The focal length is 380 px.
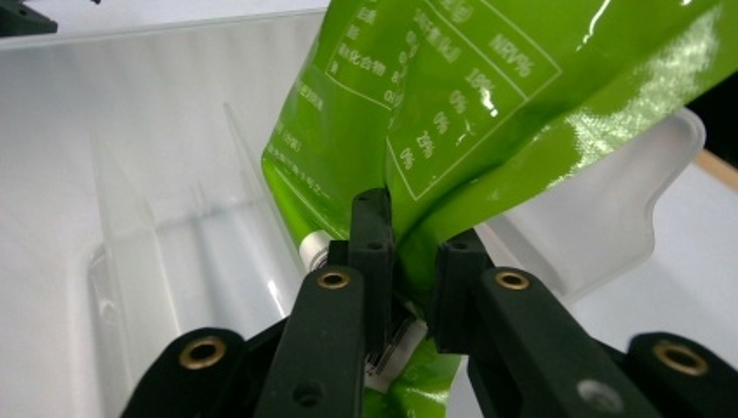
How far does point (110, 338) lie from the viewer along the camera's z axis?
15.8 cm

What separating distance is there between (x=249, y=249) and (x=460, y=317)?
0.453ft

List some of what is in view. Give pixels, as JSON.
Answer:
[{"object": "green bag", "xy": [453, 131]}, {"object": "clear container", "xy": [148, 175]}]

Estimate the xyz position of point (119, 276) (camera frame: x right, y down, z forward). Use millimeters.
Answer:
(-113, 31, 171)

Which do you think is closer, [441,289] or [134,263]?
[441,289]

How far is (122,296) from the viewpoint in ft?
0.547

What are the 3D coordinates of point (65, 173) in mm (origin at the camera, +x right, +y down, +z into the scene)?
(-120, -14, 149)

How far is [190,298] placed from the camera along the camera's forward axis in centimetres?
17.3

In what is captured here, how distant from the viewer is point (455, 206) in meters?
0.075

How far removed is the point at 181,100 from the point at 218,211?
0.216 ft

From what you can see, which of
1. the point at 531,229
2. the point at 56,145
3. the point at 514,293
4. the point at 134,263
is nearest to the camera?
the point at 514,293

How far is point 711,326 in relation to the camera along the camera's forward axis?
0.637 feet

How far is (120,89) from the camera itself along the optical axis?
14.1 cm

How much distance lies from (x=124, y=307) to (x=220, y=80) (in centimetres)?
10.7

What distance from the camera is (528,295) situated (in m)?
0.067

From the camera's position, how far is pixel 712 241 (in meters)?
0.234

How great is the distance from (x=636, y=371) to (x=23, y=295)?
220mm

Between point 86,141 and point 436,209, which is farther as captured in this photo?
point 86,141
